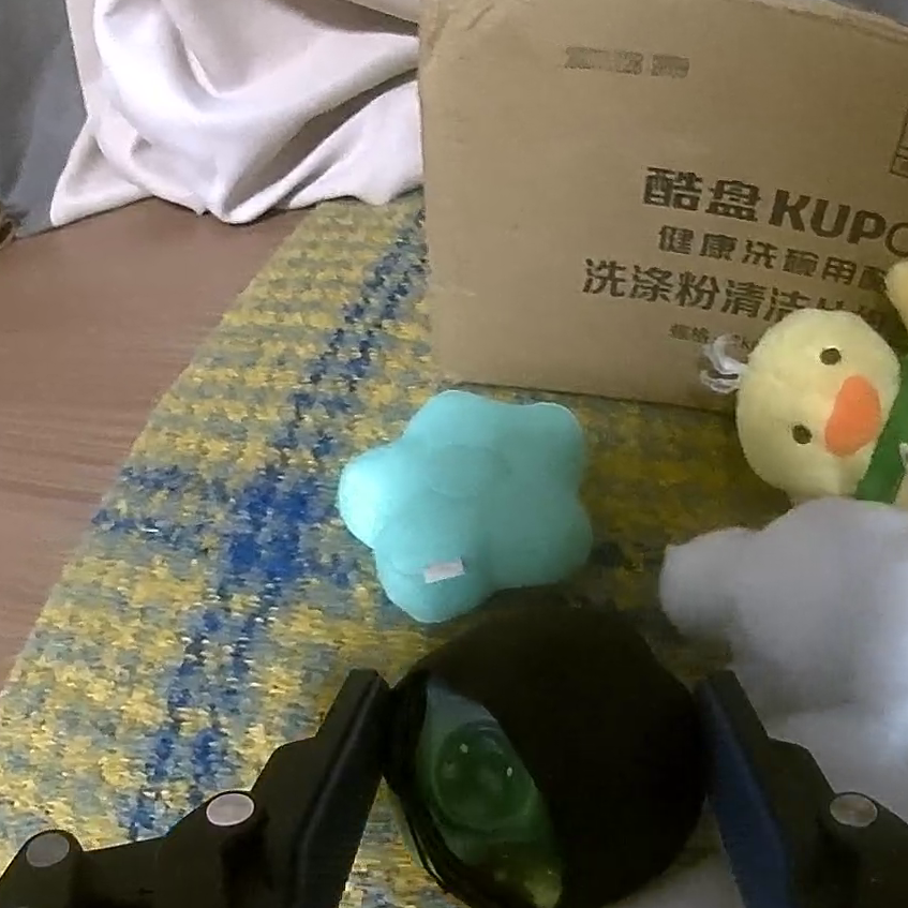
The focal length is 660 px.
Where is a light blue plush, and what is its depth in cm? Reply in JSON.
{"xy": [479, 478], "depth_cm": 18.7}
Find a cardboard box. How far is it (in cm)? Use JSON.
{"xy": [657, 159], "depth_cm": 16.6}
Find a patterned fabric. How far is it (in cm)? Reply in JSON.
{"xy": [199, 633], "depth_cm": 17.9}
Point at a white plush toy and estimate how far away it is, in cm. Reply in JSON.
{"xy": [878, 642], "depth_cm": 10.3}
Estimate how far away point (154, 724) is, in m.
0.159
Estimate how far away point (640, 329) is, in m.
0.215
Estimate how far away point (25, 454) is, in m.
0.231
